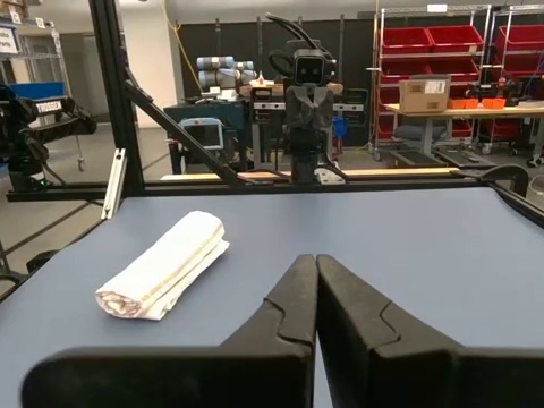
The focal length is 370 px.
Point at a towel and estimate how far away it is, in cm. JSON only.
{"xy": [138, 295], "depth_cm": 38.2}
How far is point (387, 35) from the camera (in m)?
3.457
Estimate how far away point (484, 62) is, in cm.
343.3
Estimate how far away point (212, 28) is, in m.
3.446
